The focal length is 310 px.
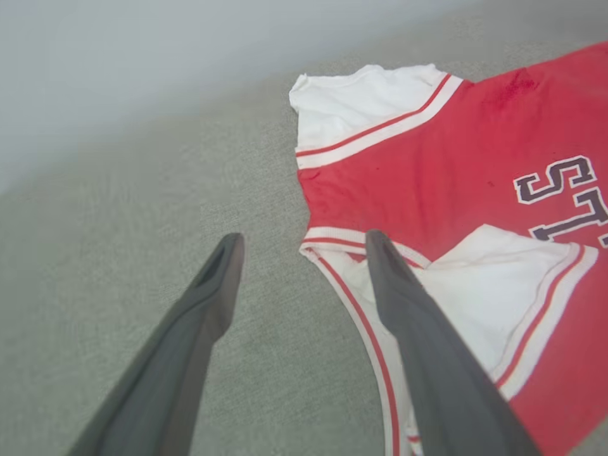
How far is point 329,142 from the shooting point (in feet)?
0.848

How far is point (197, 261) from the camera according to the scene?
0.782 feet

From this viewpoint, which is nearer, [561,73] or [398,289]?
[398,289]

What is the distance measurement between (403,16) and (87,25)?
453mm

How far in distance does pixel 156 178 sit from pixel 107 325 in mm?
131

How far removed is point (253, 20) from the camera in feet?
1.369

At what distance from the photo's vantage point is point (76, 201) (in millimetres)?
294

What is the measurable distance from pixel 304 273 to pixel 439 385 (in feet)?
0.535

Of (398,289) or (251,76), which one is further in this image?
(251,76)

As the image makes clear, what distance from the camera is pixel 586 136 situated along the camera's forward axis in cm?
23.6

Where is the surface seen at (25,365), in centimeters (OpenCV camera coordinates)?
(-20.1, 9.9, 22.6)

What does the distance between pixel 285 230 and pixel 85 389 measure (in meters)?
0.172

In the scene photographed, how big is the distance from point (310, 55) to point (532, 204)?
404 mm

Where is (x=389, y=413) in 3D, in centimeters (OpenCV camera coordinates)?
(5.0, 10.8, 17.8)

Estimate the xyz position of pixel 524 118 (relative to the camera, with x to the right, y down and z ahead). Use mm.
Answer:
(191, -95, 251)

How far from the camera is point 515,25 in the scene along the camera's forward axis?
322mm

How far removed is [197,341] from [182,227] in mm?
199

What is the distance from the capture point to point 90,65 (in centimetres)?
39.4

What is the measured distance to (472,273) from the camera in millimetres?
195

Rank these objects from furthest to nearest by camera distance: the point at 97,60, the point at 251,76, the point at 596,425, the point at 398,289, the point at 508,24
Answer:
the point at 251,76 > the point at 97,60 > the point at 508,24 > the point at 596,425 > the point at 398,289

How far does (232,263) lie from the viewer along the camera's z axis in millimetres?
94

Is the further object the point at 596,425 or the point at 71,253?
the point at 71,253

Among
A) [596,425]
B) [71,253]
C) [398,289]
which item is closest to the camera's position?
[398,289]
